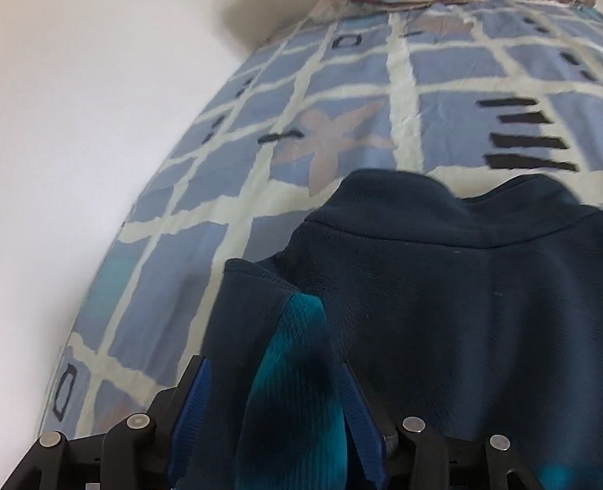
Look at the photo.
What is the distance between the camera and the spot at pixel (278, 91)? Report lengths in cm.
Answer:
Its depth is about 45.7 centimetres.
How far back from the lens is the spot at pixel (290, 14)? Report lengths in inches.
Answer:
37.9 inches, roughly.
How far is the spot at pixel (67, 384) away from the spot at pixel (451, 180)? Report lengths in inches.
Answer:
Looks like 18.8 inches.
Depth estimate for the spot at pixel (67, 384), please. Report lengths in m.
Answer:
Roughly 0.288 metres.
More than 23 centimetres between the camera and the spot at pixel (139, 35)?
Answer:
Yes.
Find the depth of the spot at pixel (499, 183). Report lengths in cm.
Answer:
Roughly 18.7 centimetres from the viewpoint.
